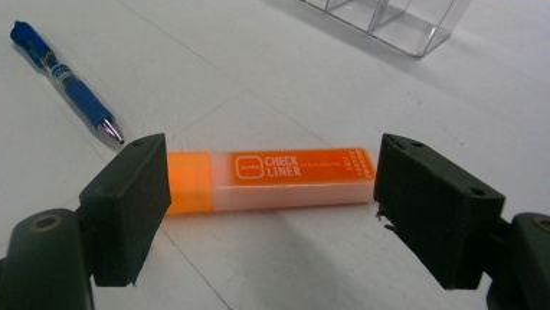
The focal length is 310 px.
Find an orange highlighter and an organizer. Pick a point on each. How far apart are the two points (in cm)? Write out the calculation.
Orange highlighter: pixel (236, 180), depth ≈ 13.4 cm
Organizer: pixel (402, 2), depth ≈ 21.5 cm
Difference in the image plane ≈ 15.9 cm
Depth difference = 21.5 − 13.4 = 8.1 cm
Distance = √(difference in the image plane² + depth difference²) = √(15.9² + 8.1²) = 17.8 cm
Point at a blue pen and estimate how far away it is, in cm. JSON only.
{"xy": [23, 35], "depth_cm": 21.1}
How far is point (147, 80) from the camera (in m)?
0.201
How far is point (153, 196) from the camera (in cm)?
8.5
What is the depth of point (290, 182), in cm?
13.5
